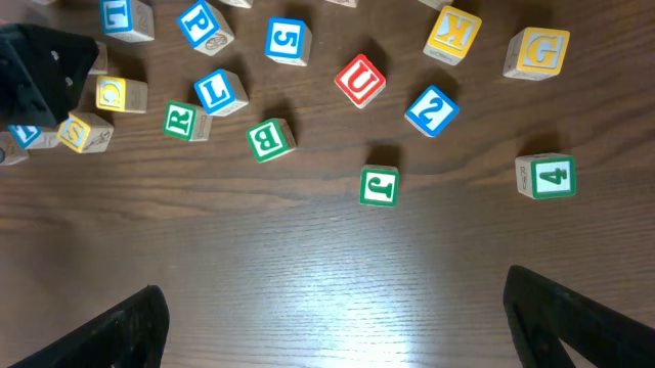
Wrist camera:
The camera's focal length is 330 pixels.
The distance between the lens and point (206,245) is 34.1 centimetres.
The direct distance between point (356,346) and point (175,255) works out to 20.9 centimetres.
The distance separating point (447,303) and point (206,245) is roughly 24.3 centimetres.
